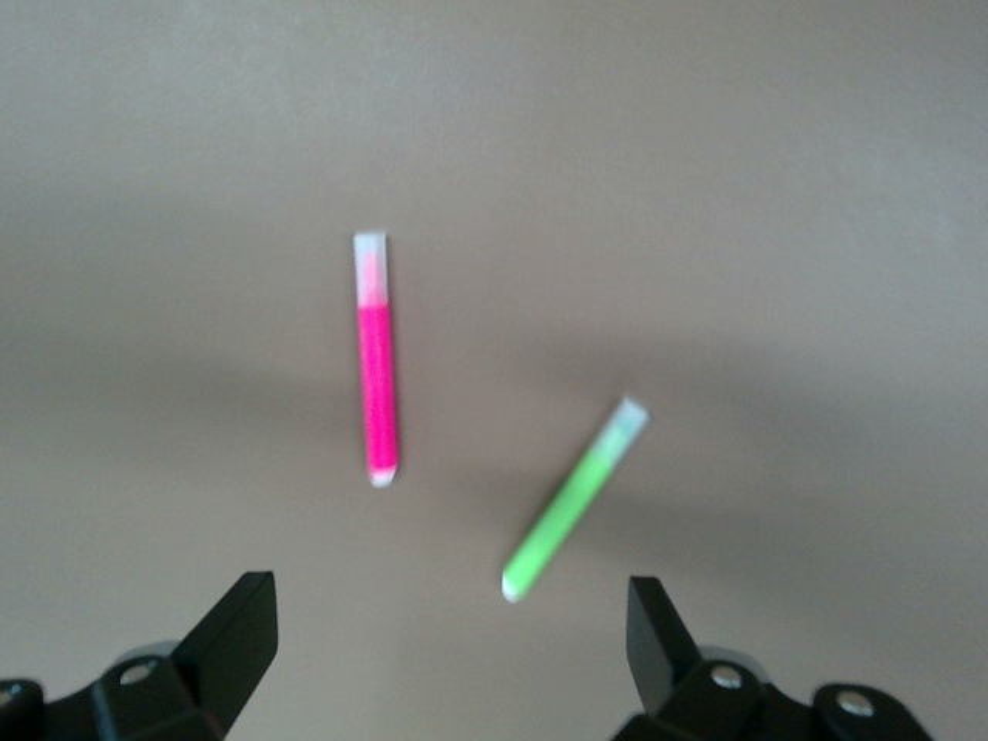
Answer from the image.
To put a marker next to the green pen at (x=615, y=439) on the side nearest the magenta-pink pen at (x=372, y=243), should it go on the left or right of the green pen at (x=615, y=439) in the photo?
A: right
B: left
B
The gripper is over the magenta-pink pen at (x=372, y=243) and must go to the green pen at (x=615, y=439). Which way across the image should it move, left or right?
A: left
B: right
B
